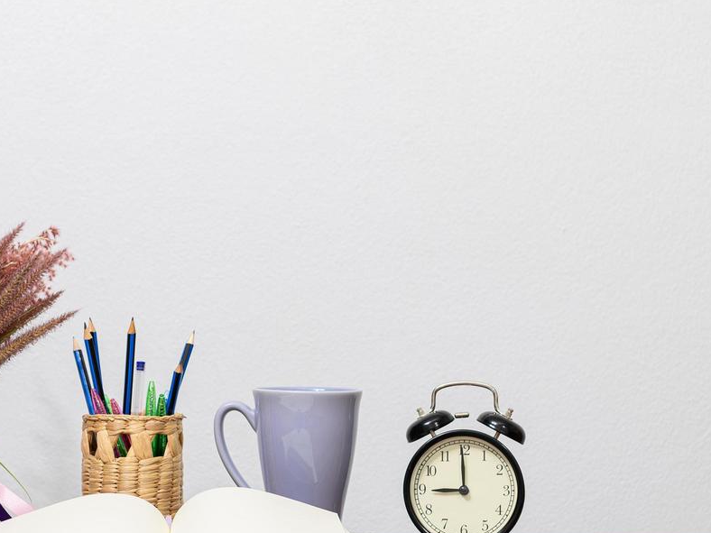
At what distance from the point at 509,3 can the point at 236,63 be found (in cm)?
33

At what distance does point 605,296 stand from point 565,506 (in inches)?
9.7

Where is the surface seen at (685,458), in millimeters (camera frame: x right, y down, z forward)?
(380, 221, 1225)

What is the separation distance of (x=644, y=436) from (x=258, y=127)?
574 millimetres

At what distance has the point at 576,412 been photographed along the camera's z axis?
1.22m

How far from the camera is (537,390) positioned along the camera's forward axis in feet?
3.98

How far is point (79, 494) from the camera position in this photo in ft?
3.91

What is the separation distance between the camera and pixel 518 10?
1.23m

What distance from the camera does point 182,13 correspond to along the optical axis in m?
1.20

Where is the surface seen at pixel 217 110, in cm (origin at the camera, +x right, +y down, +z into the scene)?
(-16, -18, 120)

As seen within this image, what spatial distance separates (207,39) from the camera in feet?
3.93

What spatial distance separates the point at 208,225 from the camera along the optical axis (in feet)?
3.91

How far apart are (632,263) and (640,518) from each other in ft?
0.96

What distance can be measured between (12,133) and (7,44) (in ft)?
0.35

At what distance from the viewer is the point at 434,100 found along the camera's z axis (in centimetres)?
122

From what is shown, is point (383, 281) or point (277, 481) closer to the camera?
point (277, 481)

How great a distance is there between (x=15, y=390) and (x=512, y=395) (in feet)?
1.89

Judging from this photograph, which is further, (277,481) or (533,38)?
(533,38)

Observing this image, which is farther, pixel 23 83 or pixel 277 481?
pixel 23 83

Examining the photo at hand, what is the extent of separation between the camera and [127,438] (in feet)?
3.09

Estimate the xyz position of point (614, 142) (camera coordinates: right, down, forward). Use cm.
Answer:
(30, -15, 123)
